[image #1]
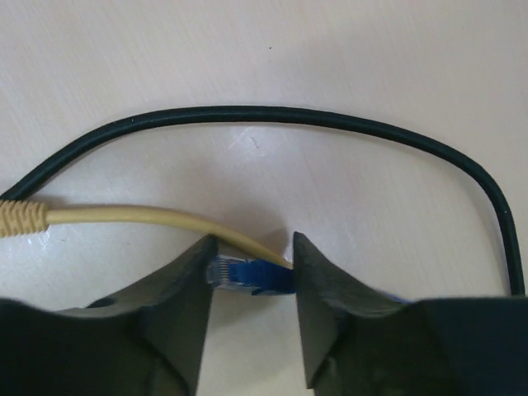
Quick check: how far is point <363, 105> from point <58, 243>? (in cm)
15.7
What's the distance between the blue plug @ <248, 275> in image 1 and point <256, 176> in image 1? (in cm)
4.6
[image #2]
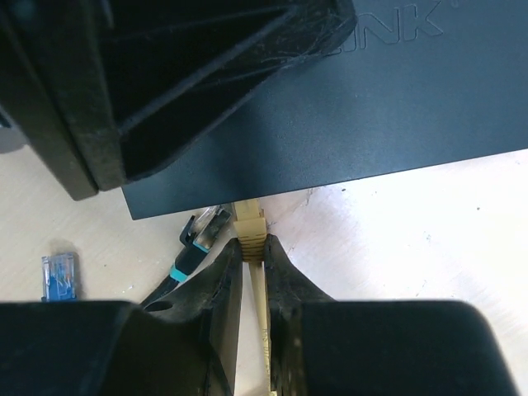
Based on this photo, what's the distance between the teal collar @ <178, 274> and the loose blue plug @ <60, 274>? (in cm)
5.6
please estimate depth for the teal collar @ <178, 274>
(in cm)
15.2
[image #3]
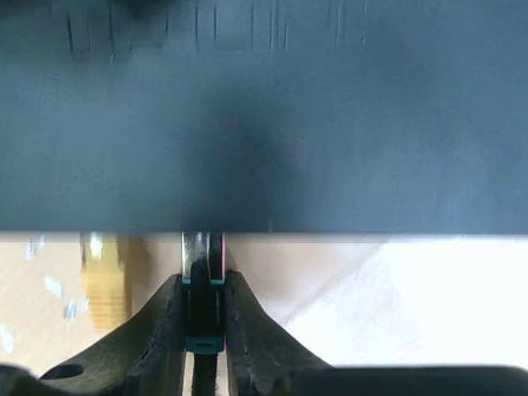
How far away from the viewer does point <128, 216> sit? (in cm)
10.5
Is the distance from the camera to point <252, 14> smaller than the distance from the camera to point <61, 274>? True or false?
True
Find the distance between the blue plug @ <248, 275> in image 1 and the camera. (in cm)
14.6
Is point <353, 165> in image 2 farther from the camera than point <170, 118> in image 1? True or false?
False
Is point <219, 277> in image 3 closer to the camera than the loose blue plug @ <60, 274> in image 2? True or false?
True
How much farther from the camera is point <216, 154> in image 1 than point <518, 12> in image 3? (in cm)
5.4
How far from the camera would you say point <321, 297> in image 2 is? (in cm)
7.9
